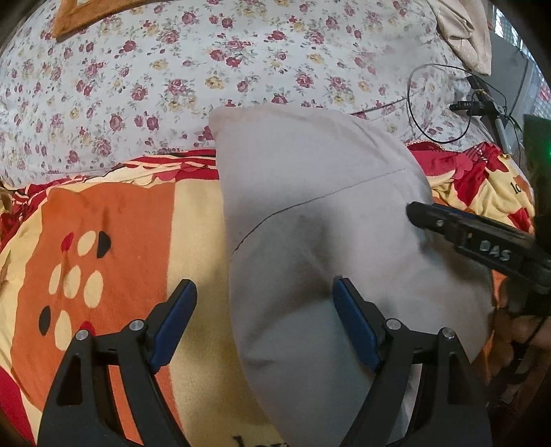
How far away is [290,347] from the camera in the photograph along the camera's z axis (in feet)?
0.28

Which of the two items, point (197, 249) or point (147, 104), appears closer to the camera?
point (197, 249)

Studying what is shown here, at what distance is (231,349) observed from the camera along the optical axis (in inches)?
5.22

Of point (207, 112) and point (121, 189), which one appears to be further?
point (207, 112)

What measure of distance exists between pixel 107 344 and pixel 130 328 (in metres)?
0.01

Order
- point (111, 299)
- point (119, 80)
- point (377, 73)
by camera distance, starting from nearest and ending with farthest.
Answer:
point (111, 299) < point (119, 80) < point (377, 73)

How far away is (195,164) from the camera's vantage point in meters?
0.28

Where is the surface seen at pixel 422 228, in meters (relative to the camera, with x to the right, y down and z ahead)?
(0.128, 0.003, 0.138)

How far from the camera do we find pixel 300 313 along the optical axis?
9.5 cm

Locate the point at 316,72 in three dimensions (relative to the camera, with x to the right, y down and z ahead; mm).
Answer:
(84, -254, 278)

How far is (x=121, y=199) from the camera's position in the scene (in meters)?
0.23

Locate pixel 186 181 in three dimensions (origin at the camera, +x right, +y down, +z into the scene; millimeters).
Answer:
(-102, -57, 259)

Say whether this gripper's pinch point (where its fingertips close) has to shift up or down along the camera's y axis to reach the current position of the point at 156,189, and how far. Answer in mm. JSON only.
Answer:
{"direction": "up", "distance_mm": 81}

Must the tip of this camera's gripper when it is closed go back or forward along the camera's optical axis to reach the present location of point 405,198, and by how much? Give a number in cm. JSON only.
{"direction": "forward", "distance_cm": 2.2}

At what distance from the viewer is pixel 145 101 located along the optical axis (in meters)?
0.24

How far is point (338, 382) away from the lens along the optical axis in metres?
0.07

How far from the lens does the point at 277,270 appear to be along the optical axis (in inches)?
4.12

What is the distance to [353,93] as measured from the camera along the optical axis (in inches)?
11.65

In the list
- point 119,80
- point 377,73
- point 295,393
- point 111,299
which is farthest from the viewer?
point 377,73

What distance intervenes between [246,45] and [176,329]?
1.252ft

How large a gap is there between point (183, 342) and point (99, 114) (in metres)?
0.35

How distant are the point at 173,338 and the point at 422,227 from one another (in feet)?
0.60

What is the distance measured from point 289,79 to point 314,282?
310 millimetres

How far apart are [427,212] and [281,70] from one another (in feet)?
0.95

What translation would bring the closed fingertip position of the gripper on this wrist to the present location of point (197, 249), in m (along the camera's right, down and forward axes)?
(-0.062, -0.013, 0.058)

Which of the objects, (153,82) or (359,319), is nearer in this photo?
(359,319)

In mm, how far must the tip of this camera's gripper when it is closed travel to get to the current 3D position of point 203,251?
82
